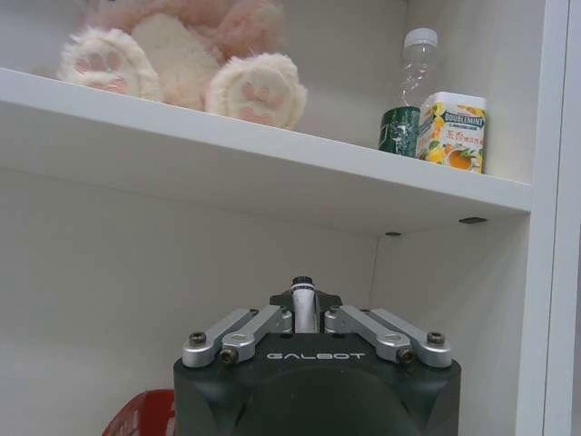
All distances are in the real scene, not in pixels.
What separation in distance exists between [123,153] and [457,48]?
33.6 centimetres

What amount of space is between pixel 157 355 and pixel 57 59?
0.372 metres

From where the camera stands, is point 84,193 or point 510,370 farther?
point 84,193

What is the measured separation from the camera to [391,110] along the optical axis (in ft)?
1.046

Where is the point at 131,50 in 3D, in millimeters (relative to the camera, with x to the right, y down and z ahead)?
(-117, -117, 230)

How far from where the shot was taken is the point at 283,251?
0.404m

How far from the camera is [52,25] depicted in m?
0.374

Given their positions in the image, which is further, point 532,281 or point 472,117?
point 472,117

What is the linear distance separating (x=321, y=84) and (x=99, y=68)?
0.289 metres

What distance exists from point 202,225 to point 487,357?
312 millimetres

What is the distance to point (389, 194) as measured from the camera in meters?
0.228

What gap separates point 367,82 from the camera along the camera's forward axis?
1.467 ft

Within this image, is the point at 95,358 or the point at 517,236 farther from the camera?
the point at 95,358

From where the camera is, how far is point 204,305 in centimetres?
38.0

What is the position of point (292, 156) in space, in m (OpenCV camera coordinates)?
(0.002, -0.031, 0.190)

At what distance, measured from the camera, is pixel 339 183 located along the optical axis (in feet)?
0.718

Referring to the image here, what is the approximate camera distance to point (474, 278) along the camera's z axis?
25.2 cm
